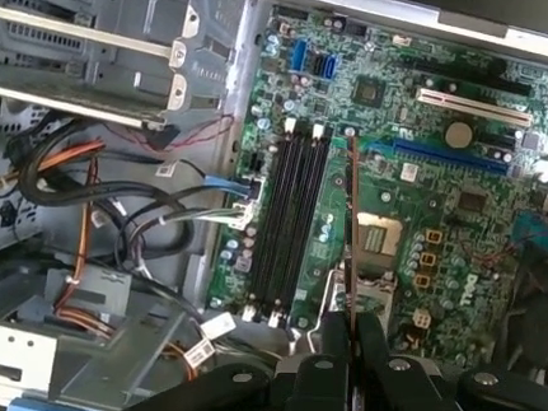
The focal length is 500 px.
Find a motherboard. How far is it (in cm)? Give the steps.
Location: (455, 124)
Edge pixels: (239, 160), (516, 227)
Span in pixels = √((516 − 239)² + (227 − 160)²) = 285 px
Actual span ≈ 22.3 cm
Depth = focal length × actual span / span in pixels = 500 × 22.3 / 285 = 39.1 cm
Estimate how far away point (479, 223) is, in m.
0.394
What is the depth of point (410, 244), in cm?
39.5
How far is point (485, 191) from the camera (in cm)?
39.0
